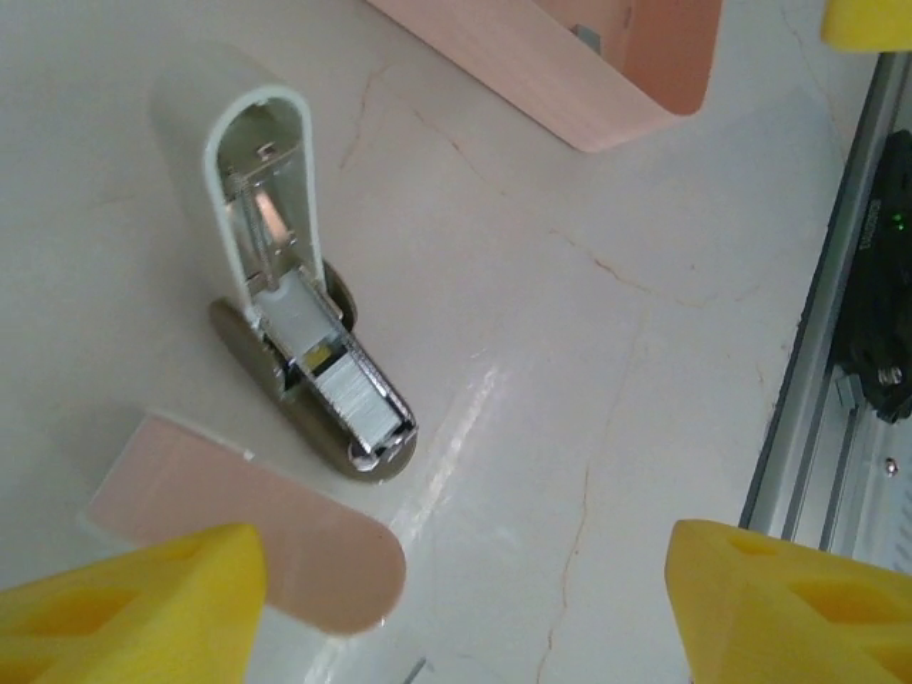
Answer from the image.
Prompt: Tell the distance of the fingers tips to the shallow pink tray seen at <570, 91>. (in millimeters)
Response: 157mm.

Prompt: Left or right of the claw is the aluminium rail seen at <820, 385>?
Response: Right.

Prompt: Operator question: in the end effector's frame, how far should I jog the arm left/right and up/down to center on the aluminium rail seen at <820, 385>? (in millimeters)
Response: Right 185mm, down 73mm.

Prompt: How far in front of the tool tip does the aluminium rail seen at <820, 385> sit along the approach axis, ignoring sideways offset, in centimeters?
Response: 18.1cm.

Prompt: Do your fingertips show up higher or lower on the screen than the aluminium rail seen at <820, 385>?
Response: Lower.

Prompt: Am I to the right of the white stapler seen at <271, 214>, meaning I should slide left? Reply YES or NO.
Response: YES.

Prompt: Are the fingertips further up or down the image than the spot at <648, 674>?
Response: Up.

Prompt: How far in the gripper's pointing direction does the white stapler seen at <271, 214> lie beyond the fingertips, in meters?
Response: 0.045m.

